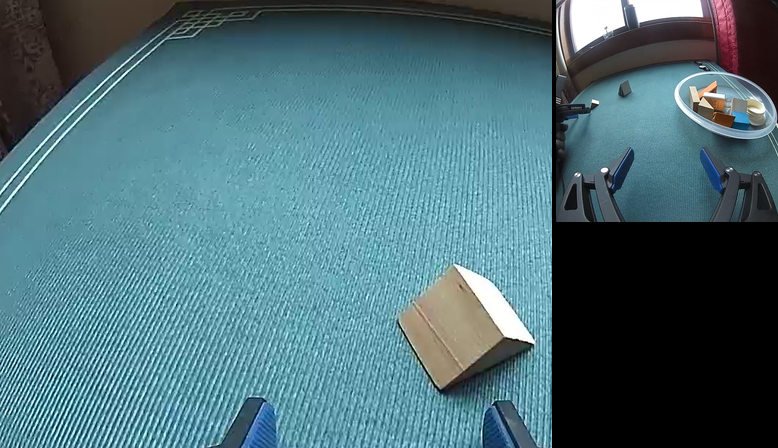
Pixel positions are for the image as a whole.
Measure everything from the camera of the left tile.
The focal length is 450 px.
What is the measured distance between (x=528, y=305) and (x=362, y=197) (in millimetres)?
82

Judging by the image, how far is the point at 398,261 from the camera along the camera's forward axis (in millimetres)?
162

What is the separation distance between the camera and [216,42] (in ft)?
1.122

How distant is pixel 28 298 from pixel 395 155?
0.597 ft

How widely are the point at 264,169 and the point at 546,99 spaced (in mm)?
178

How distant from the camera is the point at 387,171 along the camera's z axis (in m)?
0.199

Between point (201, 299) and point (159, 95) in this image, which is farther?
point (159, 95)

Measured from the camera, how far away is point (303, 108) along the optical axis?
0.814 ft

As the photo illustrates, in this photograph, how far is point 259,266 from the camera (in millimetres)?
171

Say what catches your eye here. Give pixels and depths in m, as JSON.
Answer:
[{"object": "plain wooden wedge", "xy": [464, 327], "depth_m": 0.122}]

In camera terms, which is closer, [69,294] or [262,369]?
[262,369]

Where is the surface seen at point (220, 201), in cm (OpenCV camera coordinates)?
(-2.5, -1.0, 20.0)

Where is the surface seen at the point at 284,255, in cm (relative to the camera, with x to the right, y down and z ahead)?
(0.3, 1.2, 17.3)

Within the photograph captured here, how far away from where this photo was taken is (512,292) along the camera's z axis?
0.144 meters

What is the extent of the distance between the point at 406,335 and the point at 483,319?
28 millimetres

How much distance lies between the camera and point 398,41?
0.997 feet

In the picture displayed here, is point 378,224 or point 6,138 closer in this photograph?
point 378,224

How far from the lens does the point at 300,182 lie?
0.202 m
